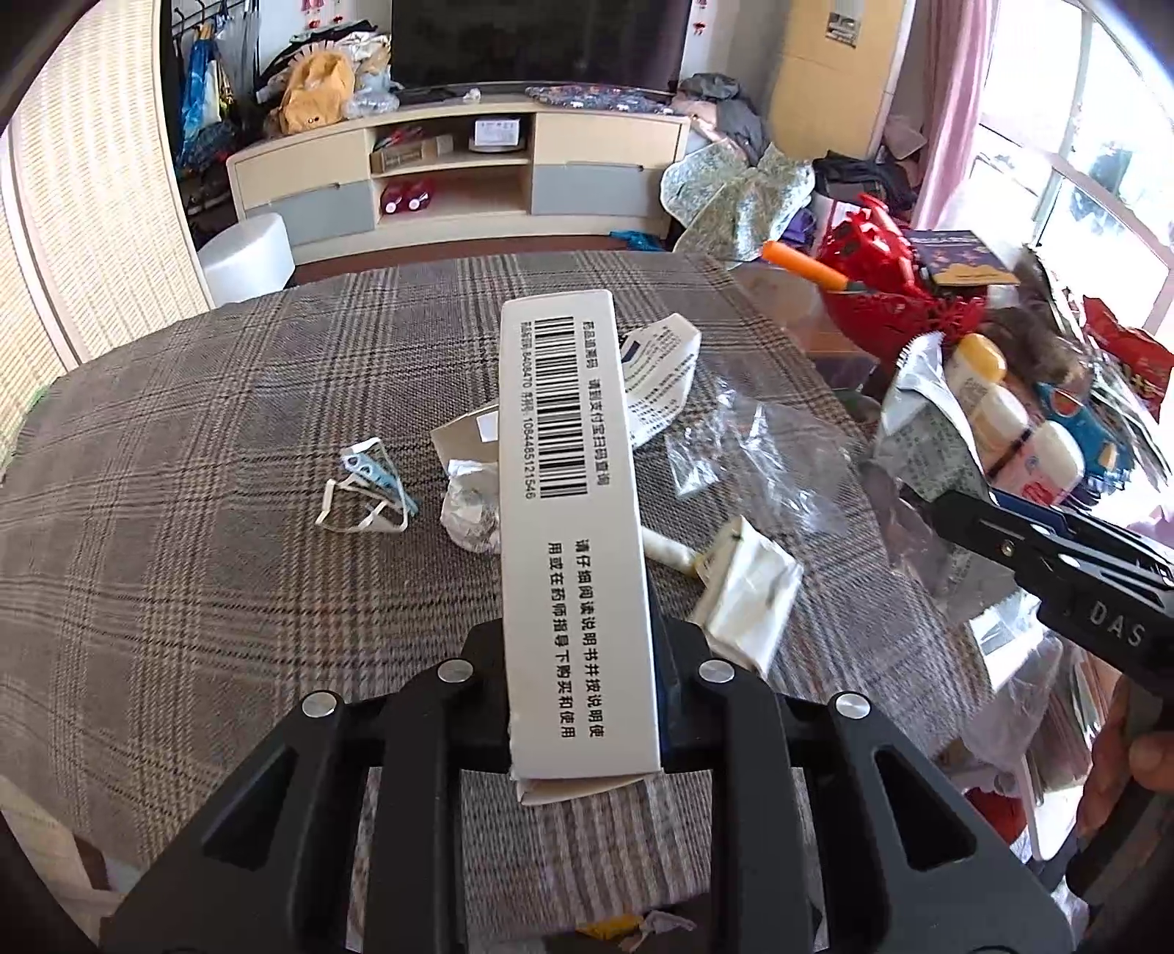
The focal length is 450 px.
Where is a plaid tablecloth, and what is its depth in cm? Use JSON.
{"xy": [221, 478], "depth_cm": 23.4}
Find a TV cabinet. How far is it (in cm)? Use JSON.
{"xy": [456, 177], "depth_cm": 128.9}
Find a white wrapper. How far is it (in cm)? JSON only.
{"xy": [742, 588], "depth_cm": 17.6}
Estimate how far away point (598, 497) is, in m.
0.078
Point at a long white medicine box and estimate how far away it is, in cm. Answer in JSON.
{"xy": [569, 514], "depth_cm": 7.7}
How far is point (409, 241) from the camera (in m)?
1.244
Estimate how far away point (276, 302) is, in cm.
36.4
